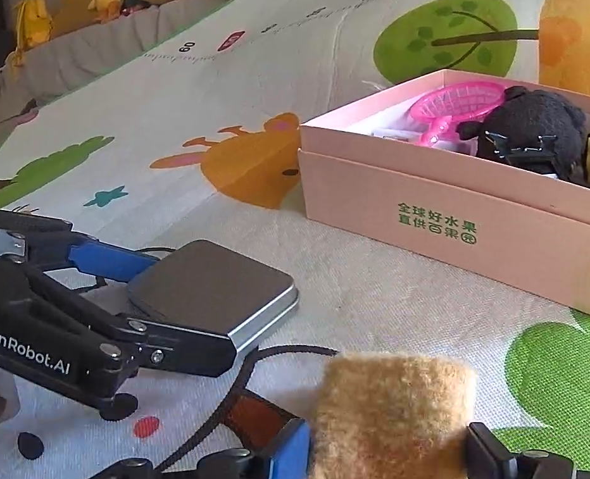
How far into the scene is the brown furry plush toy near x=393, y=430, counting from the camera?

About 13.1cm.

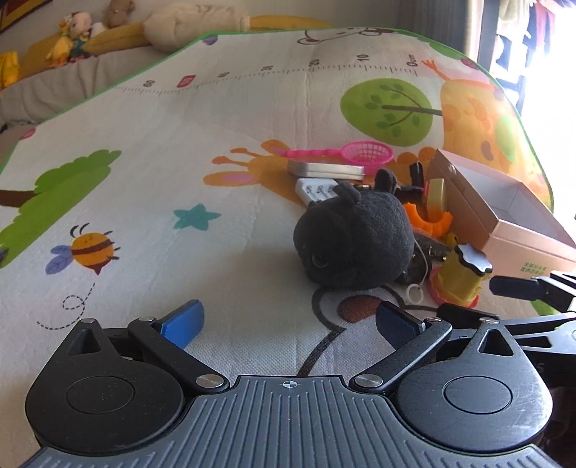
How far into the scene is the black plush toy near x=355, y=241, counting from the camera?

About 16.1cm.

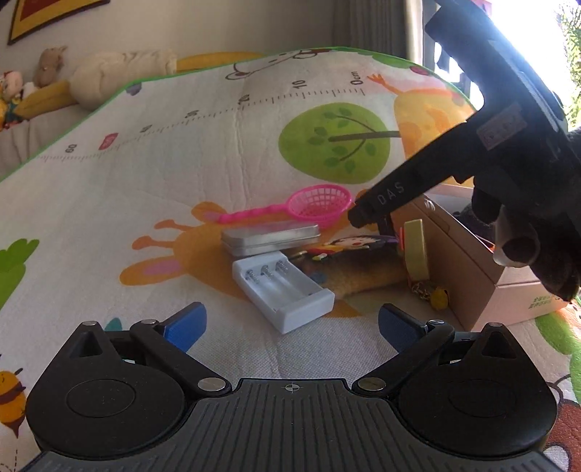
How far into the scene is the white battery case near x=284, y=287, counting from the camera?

About 21.4cm.

